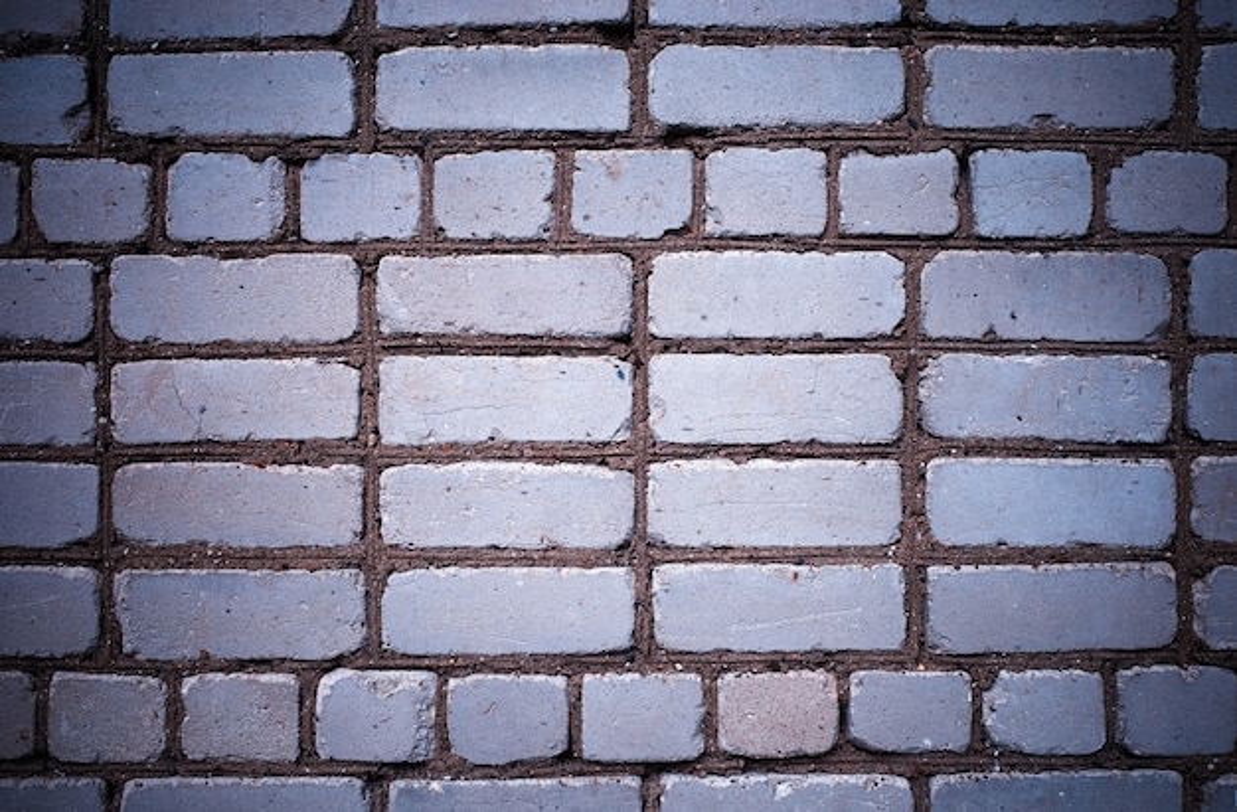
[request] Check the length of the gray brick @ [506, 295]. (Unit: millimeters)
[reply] 240 mm
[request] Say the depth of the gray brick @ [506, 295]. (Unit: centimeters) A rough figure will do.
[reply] 93 cm
